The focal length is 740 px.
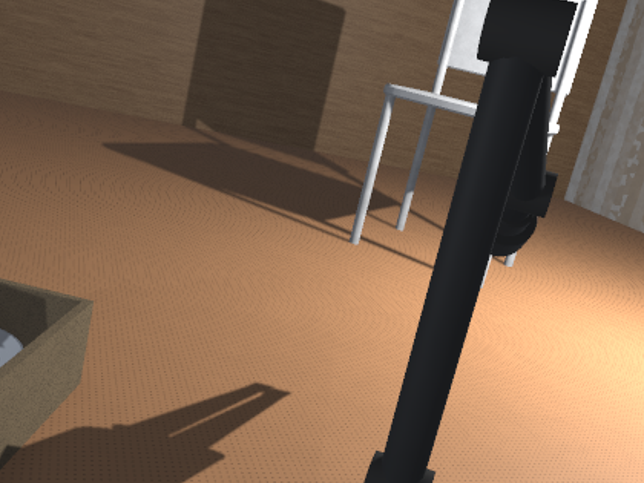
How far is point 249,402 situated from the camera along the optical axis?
1062mm

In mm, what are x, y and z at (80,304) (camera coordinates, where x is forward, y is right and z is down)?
(956, -309, 81)

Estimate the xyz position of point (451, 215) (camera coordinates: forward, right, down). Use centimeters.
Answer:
(61.0, 10.7, -2.1)

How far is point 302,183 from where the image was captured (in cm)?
290.7

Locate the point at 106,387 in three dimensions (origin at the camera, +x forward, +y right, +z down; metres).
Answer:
(1.011, -0.292, 0.198)

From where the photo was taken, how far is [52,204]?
1805 millimetres

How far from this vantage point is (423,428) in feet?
2.194

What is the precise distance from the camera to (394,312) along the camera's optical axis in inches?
63.61

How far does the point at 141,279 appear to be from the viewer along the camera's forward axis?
1.445 m

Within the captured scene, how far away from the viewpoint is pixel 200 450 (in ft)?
2.998

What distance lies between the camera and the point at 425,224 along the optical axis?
267.4 centimetres

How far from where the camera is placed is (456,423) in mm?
1148
